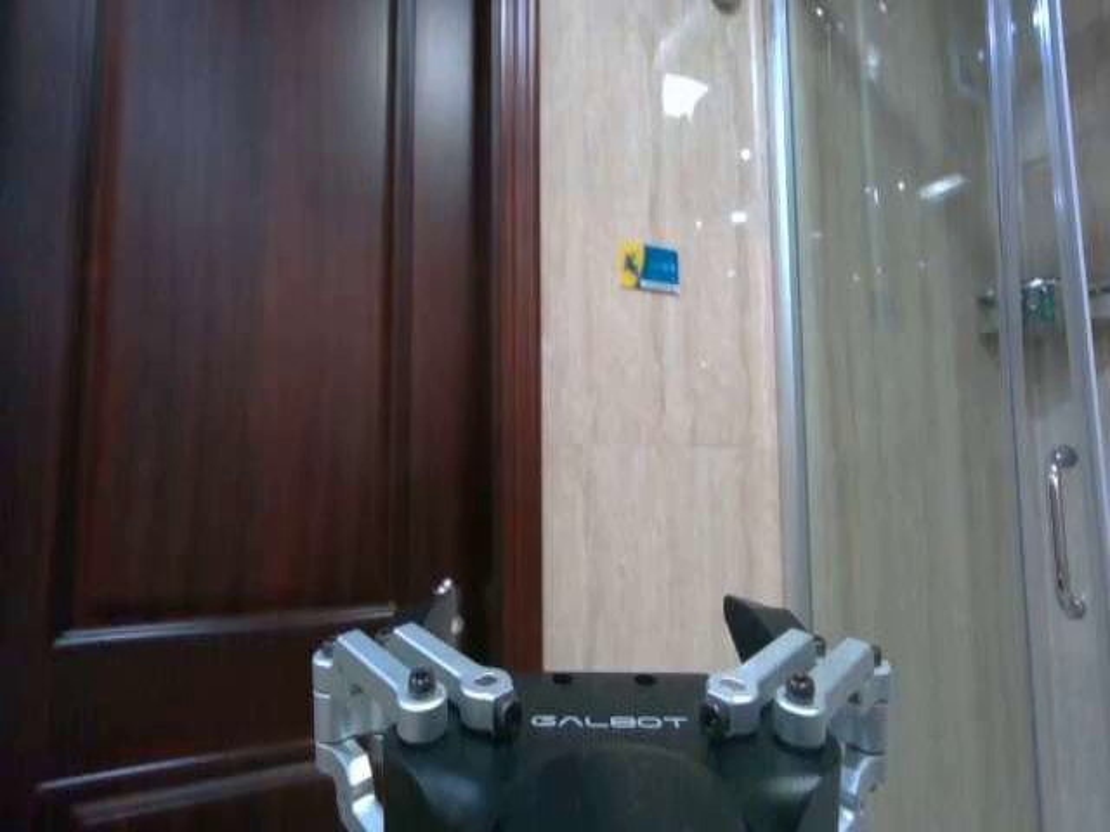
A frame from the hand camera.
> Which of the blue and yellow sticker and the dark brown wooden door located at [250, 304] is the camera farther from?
The blue and yellow sticker
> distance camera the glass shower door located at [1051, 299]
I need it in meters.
0.742 meters
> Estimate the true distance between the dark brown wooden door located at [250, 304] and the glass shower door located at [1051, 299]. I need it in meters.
1.103 meters
